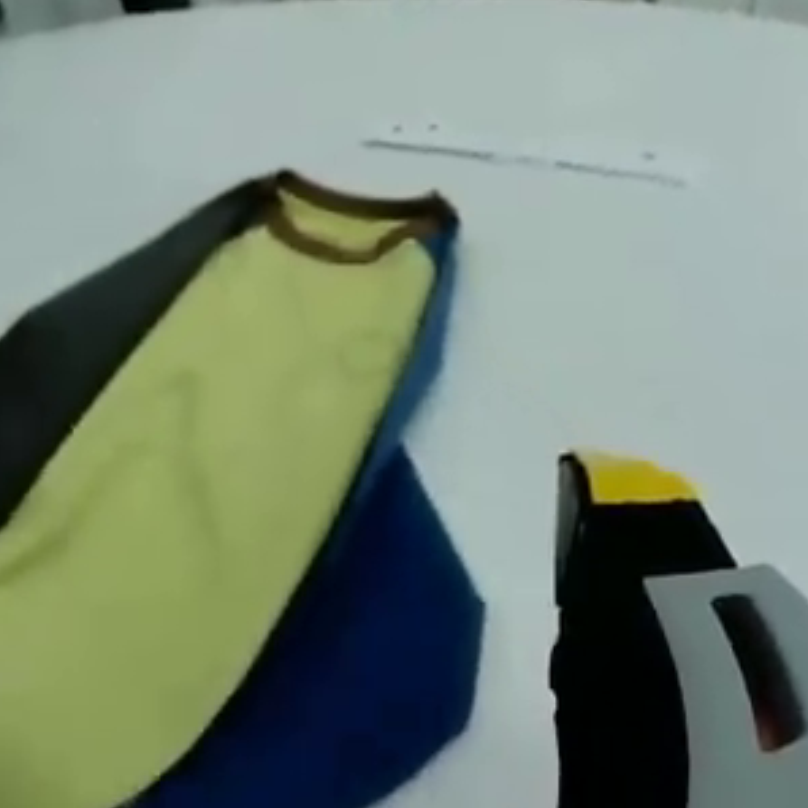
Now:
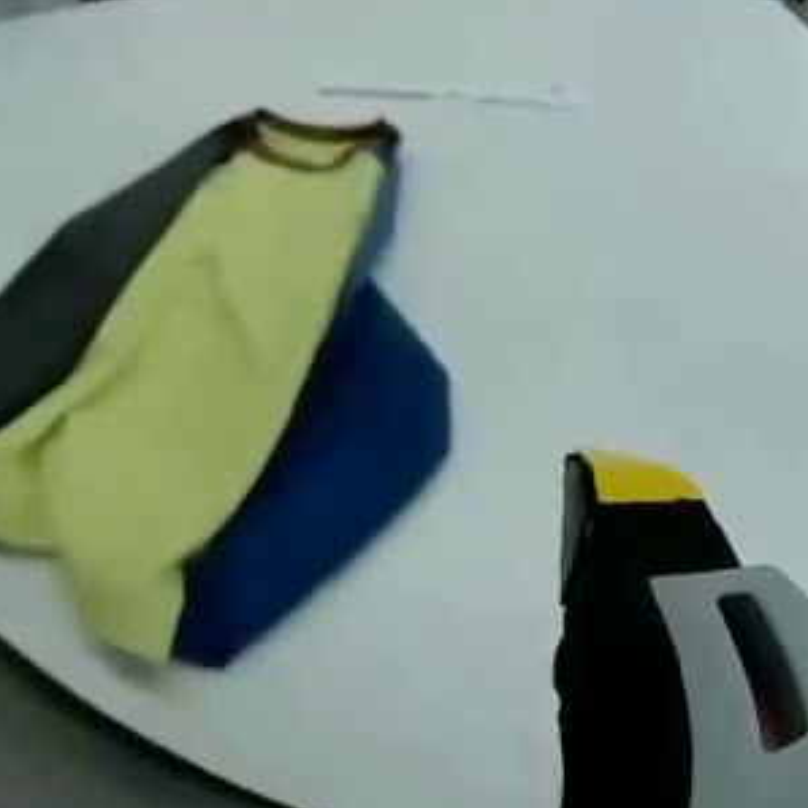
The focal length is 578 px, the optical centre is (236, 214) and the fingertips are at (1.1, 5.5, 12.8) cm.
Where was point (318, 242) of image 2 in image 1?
[336, 375]
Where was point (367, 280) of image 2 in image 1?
[398, 444]
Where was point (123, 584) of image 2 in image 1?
out of view
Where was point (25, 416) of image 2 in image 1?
out of view
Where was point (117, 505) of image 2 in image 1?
[33, 726]
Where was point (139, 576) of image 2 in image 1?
out of view
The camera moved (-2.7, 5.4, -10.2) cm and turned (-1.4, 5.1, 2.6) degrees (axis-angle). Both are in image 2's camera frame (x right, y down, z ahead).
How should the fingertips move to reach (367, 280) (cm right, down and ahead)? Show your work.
Match in image 1: (398, 444)
Lens distortion: too large to triangulate
Depth ≈ 35.0 cm
Right of the camera ≈ 8.1 cm
Down from the camera ≈ 4.1 cm
Offset = (right, down, depth) − fingertips = (8.1, 4.1, 35.0) − (1.1, 5.5, 12.8) = (7.0, -1.4, 22.2) cm
Between the fingers? no
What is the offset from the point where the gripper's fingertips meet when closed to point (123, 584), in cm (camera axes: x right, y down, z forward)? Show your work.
Match in image 1: out of view, so can't triangulate
Depth ≈ 19.5 cm
Right of the camera ≈ -4.6 cm
Down from the camera ≈ 14.9 cm
Offset = (right, down, depth) − fingertips = (-4.6, 14.9, 19.5) − (1.1, 5.5, 12.8) = (-5.7, 9.4, 6.7) cm
Between the fingers? no
